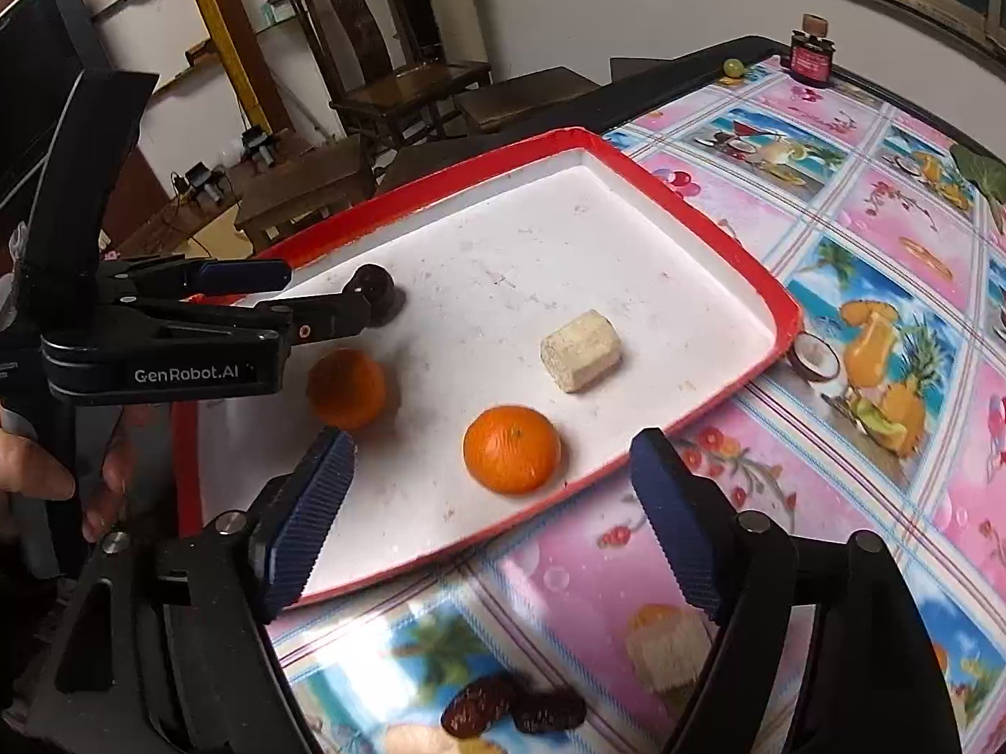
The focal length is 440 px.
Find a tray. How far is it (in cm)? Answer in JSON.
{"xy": [499, 247], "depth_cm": 26.3}
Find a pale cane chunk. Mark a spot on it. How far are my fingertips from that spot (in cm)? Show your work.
Where the fingertips would meet: pixel (493, 437), depth: about 12.9 cm
Pale cane chunk: pixel (579, 351), depth: about 18.1 cm
Forward = object depth - fingertip depth = 18.1 - 12.9 = 5.2 cm
Right of the fingertips: about 3.6 cm
Down from the fingertips: about -2.2 cm
Straight-line distance = sqrt(forward^2 + right^2 + down^2) = sqrt(5.2^2 + 3.6^2 + (-2.2)^2) = 6.7 cm
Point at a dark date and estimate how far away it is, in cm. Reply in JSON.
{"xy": [479, 695], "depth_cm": 11.0}
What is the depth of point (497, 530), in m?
0.138
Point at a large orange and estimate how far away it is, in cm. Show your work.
Pixel: (511, 448)
Edge pixels: (463, 450), (559, 450)
Size in the image = 559 - 463 = 96 px
Real size: about 3.6 cm
Depth = focal length * real size / size in the image = 440 * 3.6 / 96 = 16.5 cm
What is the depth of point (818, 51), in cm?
34.1
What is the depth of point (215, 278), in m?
0.199
